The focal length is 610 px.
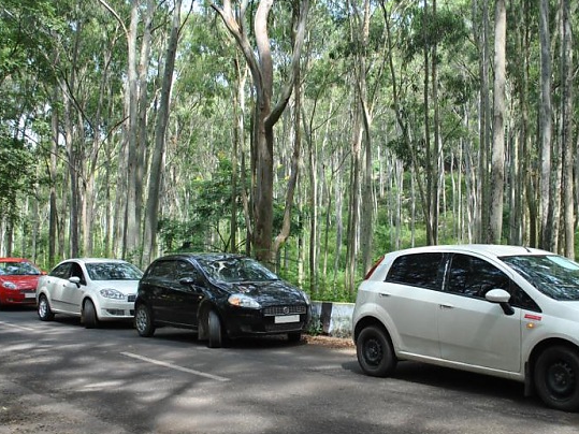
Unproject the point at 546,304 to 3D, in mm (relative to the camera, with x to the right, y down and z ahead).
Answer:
(2576, 878, 5995)

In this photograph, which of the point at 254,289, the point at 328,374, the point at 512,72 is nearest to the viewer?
the point at 328,374

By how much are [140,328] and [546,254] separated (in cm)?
819

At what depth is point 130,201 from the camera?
21.1 m

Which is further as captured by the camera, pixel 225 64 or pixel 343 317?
pixel 225 64

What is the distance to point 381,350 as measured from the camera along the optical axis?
301 inches

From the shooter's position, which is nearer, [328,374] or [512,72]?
[328,374]

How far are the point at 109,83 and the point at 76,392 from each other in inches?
1060

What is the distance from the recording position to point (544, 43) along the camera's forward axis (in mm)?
12450

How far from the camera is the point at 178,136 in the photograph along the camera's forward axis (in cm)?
4295

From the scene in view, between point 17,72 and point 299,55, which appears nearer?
point 299,55

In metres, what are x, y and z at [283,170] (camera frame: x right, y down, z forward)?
(-0.35, -2.74, 36.33)

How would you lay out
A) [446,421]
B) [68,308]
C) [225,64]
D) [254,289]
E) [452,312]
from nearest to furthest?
[446,421]
[452,312]
[254,289]
[68,308]
[225,64]

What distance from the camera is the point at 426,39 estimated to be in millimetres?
20359

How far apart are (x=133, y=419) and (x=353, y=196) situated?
18.7 m

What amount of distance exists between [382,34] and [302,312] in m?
17.3

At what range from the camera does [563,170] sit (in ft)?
52.3

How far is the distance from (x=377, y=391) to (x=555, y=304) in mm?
2196

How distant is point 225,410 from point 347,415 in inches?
48.8

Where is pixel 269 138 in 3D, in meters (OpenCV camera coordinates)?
(-0.50, -1.99, 15.63)

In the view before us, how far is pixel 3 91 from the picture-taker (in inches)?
1170

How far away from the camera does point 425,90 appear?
20699mm

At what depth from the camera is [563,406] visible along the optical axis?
226 inches
